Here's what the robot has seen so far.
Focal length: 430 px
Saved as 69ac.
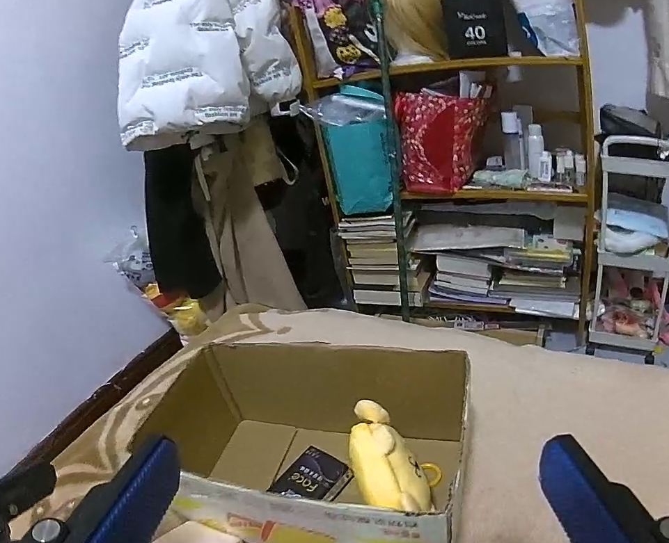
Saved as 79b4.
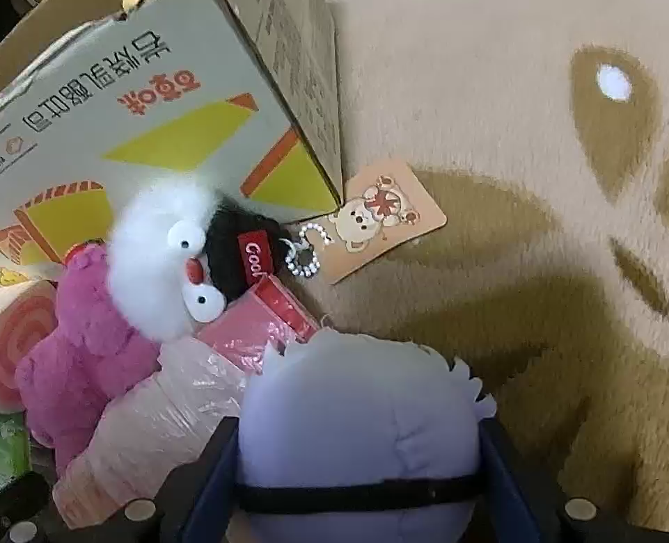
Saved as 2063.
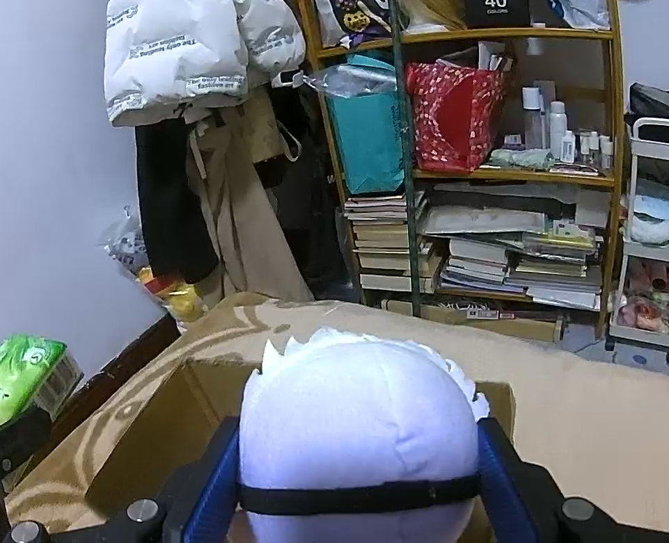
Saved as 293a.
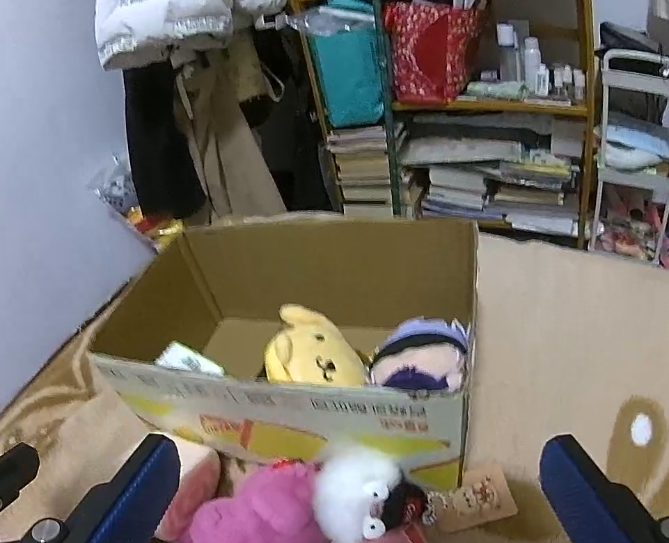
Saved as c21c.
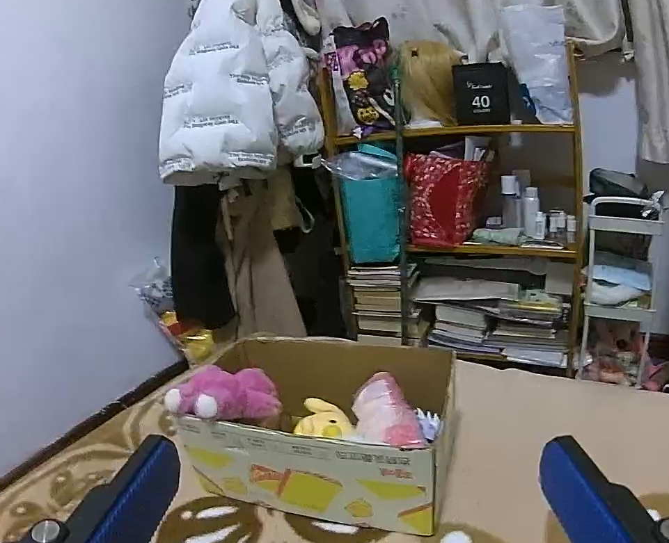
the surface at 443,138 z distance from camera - 109.6 cm
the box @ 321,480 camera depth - 32.1 cm
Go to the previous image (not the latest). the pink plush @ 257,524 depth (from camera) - 21.7 cm
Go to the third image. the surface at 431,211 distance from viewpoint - 105.6 cm
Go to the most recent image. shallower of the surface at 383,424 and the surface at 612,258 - the surface at 383,424
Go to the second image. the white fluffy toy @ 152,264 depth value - 13.8 cm
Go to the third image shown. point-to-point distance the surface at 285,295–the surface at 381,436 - 111.1 cm
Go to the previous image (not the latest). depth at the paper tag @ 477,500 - 23.0 cm
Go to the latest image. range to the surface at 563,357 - 106.8 cm
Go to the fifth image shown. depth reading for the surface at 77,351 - 116.4 cm
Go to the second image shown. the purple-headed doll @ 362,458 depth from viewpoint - 8.9 cm
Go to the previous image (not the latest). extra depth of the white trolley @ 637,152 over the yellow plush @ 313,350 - 48.1 cm
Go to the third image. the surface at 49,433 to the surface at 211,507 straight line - 12.8 cm
